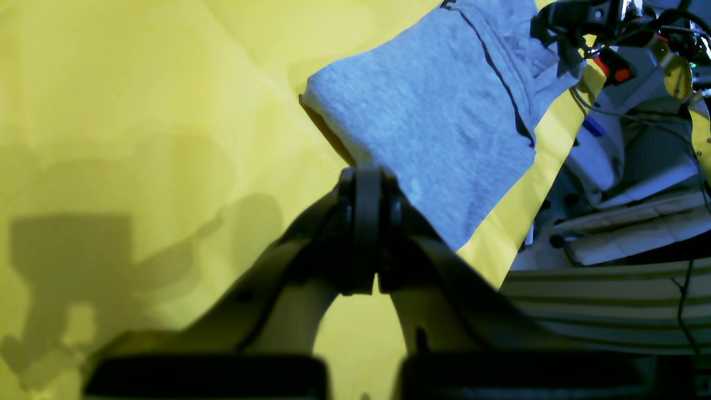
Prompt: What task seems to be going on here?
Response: Handling or folding a cloth

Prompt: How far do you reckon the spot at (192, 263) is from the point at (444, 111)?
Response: roughly 0.246 m

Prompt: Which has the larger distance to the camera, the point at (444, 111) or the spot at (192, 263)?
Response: the point at (444, 111)

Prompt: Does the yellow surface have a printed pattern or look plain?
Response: It looks plain, with only shadows falling across it.

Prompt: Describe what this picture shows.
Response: A black gripper is held over a yellow surface with a folded blue-grey cloth on it, next to a cluttered area with cables and more fabric.

